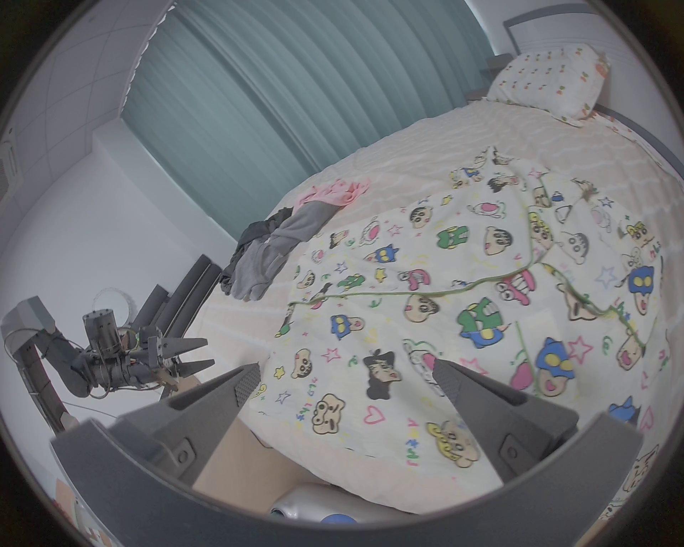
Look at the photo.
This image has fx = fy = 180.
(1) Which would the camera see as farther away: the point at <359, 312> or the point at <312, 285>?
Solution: the point at <312, 285>
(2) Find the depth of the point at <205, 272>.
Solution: about 1.976 m
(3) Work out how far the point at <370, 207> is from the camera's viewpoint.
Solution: about 0.447 m
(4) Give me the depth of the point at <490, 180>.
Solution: about 0.249 m
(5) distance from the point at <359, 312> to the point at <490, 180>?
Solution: about 0.322 m
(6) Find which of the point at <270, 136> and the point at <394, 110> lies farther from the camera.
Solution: the point at <270, 136>
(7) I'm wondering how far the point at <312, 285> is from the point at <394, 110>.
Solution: about 1.425 m
